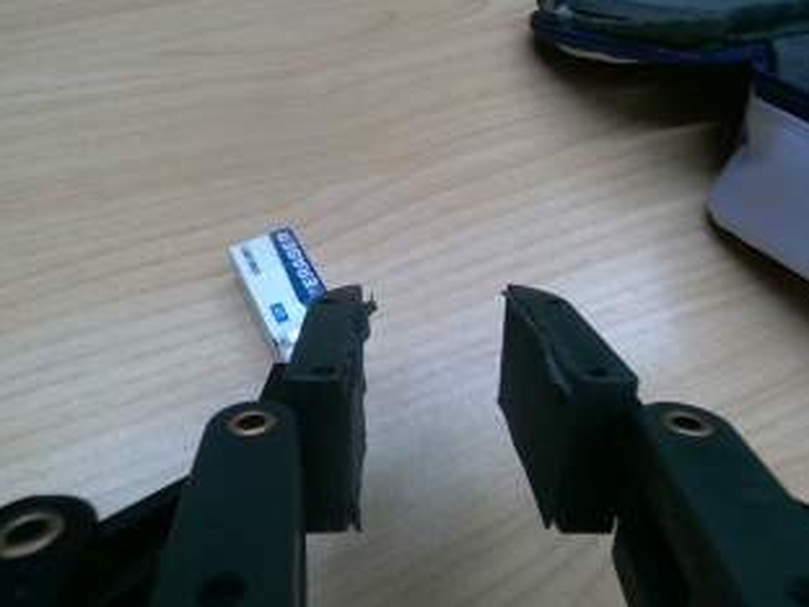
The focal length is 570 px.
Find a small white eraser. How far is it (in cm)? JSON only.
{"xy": [276, 273], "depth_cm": 14.0}
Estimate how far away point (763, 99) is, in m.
0.150
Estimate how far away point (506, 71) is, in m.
0.215
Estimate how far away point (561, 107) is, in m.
0.202
